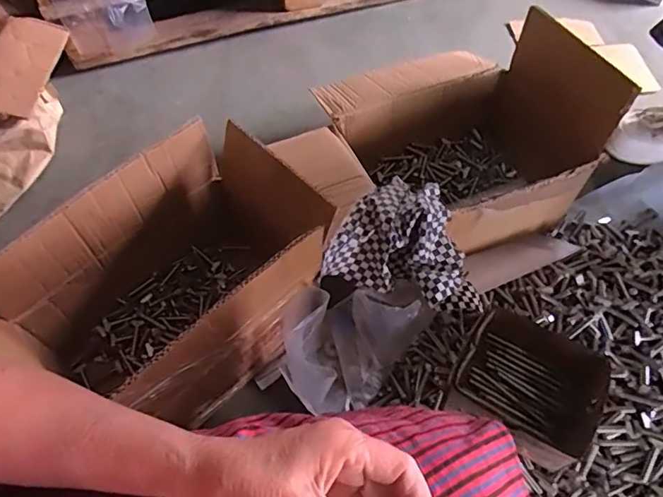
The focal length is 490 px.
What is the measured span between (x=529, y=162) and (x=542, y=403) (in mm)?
437

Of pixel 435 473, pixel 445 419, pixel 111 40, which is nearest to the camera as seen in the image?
pixel 435 473

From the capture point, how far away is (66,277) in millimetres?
623

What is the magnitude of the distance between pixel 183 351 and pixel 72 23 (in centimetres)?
85.8

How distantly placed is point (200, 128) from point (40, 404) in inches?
17.34

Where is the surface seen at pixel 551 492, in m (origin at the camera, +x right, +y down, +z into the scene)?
(0.273, 0.303, 0.619)

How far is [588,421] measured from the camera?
1.804ft

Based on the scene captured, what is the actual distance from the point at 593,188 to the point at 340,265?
574 mm

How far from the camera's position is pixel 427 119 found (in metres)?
0.907

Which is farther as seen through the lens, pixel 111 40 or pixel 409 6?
pixel 409 6

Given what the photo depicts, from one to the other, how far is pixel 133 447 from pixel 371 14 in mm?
1211

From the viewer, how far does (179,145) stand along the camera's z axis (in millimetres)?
630

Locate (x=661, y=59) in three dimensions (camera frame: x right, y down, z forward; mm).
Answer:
(787, -451, 1198)

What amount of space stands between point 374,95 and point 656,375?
0.588m

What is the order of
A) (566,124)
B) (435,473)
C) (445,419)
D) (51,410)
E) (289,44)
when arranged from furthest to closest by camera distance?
1. (289,44)
2. (566,124)
3. (445,419)
4. (435,473)
5. (51,410)

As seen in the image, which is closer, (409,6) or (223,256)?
(223,256)

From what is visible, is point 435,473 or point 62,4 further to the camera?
point 62,4

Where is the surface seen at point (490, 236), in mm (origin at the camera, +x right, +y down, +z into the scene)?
(254, -19, 793)

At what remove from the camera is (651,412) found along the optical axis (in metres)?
0.644

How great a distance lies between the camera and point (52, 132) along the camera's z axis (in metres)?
0.940

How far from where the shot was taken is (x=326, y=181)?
726 mm

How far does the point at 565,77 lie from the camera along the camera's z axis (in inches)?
30.16

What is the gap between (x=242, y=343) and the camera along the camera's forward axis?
0.604 metres
